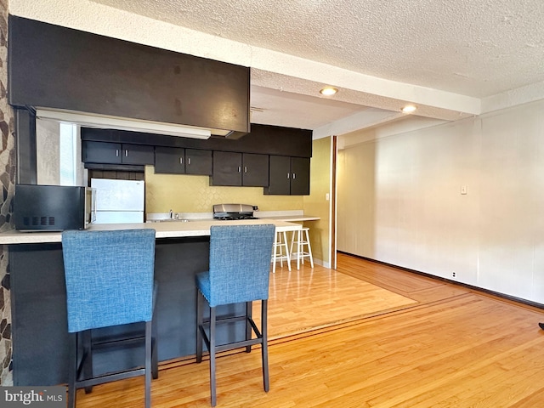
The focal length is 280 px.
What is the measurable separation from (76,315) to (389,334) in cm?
243

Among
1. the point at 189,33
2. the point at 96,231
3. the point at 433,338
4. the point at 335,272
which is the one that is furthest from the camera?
the point at 335,272

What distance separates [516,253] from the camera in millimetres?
3291

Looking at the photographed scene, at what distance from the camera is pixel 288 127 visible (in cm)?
501

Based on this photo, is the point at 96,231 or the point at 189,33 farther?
the point at 189,33

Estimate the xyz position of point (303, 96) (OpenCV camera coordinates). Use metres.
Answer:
(0.38, -1.31, 3.45)

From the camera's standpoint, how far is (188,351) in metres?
2.18

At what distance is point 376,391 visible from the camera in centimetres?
181

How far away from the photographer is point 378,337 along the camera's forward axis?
98.9 inches

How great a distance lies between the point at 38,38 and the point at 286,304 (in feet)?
10.1

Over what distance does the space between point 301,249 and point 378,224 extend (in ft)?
4.99

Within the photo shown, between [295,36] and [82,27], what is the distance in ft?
4.64

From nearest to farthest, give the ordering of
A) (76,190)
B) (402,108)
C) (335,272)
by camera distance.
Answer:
(76,190) < (402,108) < (335,272)

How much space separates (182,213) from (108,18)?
3056 millimetres

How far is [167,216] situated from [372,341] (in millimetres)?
3354

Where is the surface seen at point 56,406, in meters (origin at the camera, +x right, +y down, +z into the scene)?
(-1.21, 1.13, 1.58)

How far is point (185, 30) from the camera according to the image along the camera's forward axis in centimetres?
204

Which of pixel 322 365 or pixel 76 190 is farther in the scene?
pixel 322 365

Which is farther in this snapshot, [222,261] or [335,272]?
[335,272]

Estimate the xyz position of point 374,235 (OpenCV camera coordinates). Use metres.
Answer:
(1.95, 0.59, 5.36)

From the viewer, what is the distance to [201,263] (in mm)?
2148

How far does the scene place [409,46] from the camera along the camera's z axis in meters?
2.22

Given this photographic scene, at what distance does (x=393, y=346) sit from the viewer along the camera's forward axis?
2.36 m
